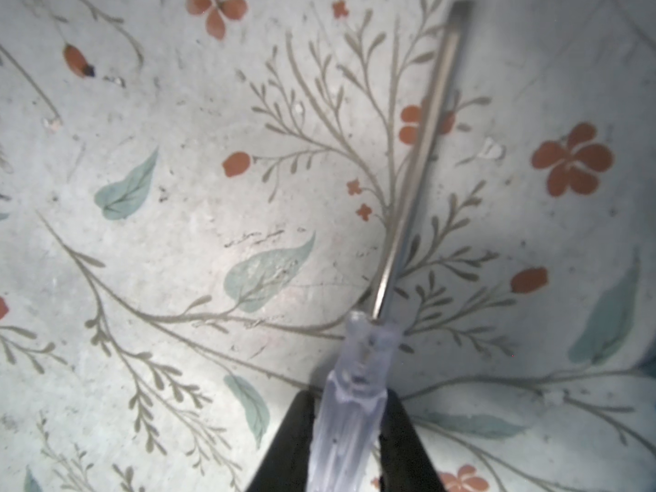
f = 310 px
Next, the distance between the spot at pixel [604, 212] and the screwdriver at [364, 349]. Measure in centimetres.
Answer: About 7.0 centimetres.
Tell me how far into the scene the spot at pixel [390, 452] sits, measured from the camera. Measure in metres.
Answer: The depth is 0.077 metres.
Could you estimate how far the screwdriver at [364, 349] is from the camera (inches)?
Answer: About 3.5 inches.
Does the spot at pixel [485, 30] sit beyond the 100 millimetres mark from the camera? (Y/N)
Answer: N
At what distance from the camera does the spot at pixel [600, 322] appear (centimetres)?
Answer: The camera is 7.8 centimetres from the spot at pixel [600, 322].
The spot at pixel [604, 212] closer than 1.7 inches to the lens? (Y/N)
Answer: N
